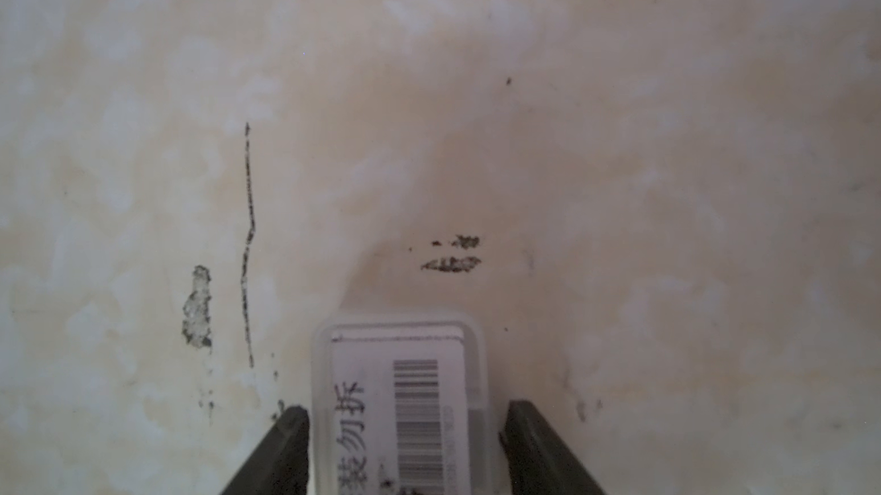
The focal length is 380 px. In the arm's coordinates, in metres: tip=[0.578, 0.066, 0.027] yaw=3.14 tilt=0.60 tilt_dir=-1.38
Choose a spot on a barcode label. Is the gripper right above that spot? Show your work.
Barcode label: pixel (398, 377)
Going straight down, the gripper lands at: (404, 441)
Gap right in the image ≈ 0.000 m
Gap up in the image ≈ 0.016 m
Image right, in the arm's axes = (cos(yaw), sin(yaw)) = (cos(3.14), sin(3.14)) = (-1.000, 0.002)
Image up, in the arm's axes = (-sin(yaw), cos(yaw)) = (-0.002, -1.000)
Move = gap right × image right + gap up × image up = 0.000 × (-1.000, 0.002) + 0.016 × (-0.002, -1.000) = (0.000, -0.016) m
New position = tip + move = (0.578, 0.066) + (0.000, -0.016) = (0.578, 0.050) m
Distance to move = √(0.000² + (-0.016)²) = 0.016 m
Lined up (within 0.02 m)? 0.016 < 0.02, so yes
